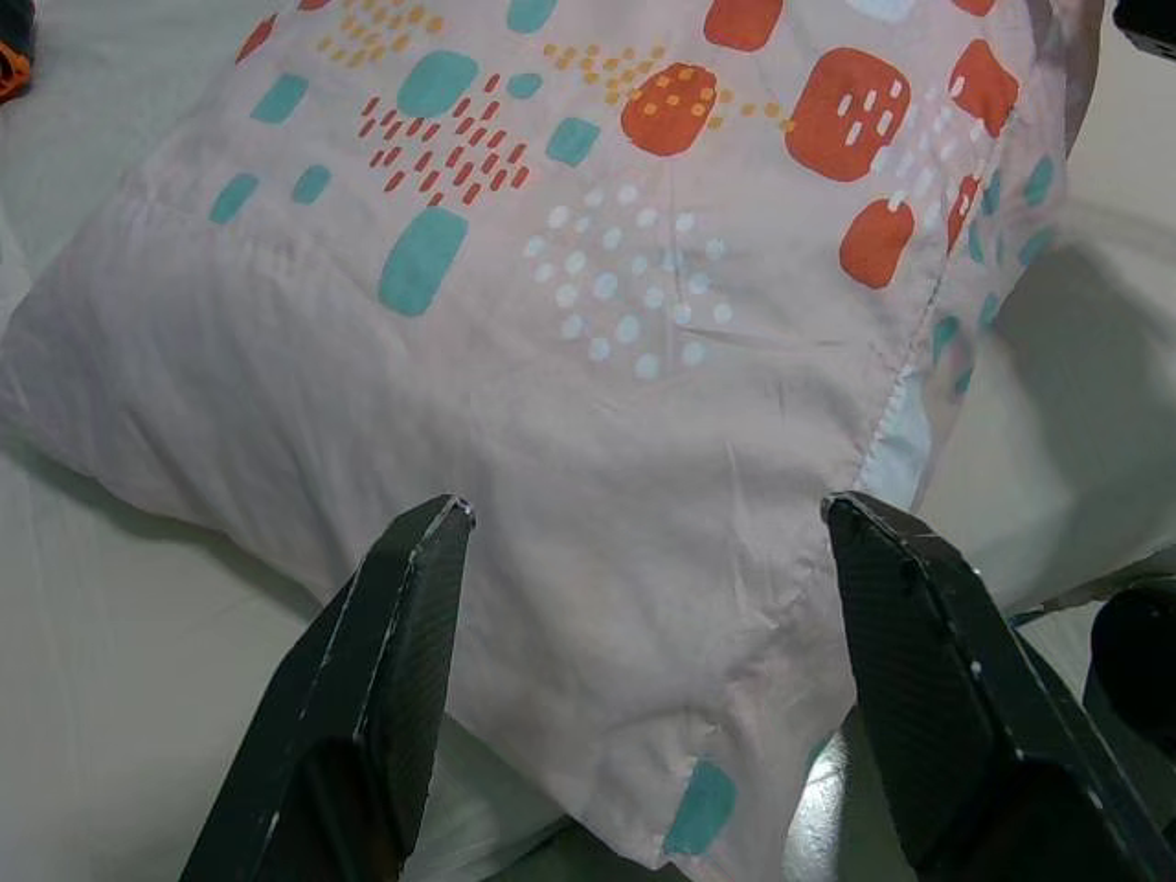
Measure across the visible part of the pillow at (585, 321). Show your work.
True size ≈ 30.9 cm
Opposite edges: (166, 142), (926, 467)
Size in the image = sqrt((926 - 166)^2 + (467 - 142)^2) = 827 px
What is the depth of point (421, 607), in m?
0.085
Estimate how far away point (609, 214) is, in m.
0.232
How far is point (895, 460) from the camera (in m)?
0.226
